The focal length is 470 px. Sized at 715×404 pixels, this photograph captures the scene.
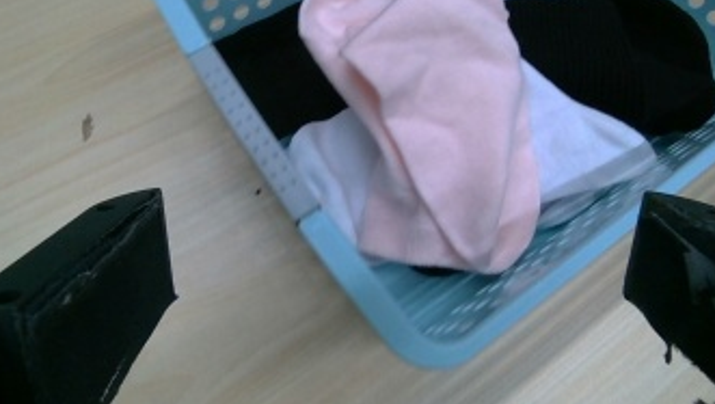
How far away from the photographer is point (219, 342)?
22.3cm

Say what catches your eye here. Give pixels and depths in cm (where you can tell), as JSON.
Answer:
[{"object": "white sock", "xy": [586, 139], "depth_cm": 22.6}, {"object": "black sock", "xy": [631, 46]}, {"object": "pink sock", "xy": [437, 106], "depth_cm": 21.2}]

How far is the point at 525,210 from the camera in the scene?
0.745 ft

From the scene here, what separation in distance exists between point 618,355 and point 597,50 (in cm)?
15.4

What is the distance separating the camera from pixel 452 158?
0.216 meters

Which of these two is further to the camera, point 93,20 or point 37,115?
point 93,20

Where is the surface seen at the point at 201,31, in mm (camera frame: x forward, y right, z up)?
(179, -61, 67)

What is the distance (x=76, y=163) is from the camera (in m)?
0.246

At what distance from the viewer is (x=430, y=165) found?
0.212 meters

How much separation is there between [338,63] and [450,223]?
0.293 ft

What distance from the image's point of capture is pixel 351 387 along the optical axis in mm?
221

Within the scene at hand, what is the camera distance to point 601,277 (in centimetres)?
24.6

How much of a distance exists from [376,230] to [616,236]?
100 millimetres

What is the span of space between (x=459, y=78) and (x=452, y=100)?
0.010 m

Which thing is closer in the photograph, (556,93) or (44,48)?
(556,93)

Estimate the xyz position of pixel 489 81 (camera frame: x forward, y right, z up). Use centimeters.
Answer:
(21.4, 6.1, 5.6)

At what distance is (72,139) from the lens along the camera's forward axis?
0.821 feet

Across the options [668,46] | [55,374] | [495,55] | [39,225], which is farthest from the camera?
[668,46]
